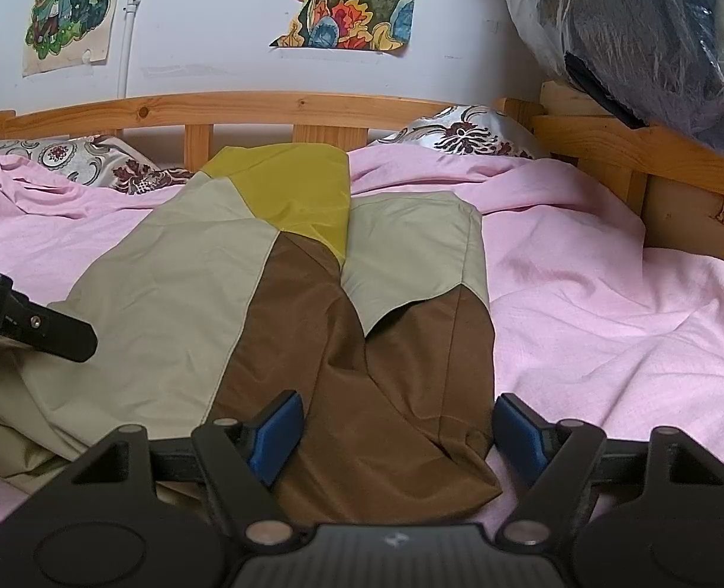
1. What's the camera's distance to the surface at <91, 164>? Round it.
61 cm
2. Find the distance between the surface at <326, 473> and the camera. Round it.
12 cm
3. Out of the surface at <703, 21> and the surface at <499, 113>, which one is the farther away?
The surface at <499, 113>
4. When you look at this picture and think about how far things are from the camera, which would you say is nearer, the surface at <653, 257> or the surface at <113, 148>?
The surface at <653, 257>
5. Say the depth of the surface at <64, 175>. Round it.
58 cm
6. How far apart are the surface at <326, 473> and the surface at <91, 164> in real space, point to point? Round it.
71 cm
